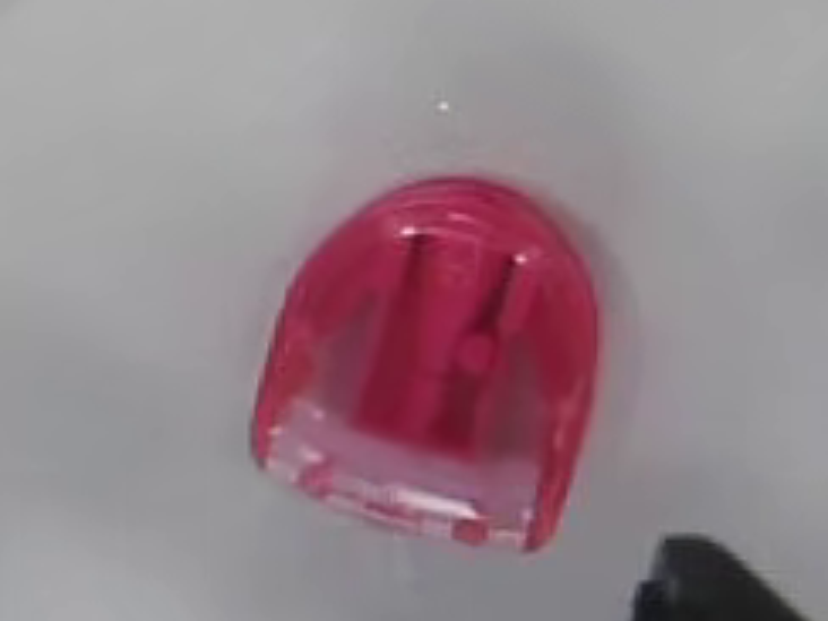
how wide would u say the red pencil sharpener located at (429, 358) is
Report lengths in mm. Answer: About 36 mm.
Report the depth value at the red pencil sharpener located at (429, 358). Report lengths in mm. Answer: About 185 mm.
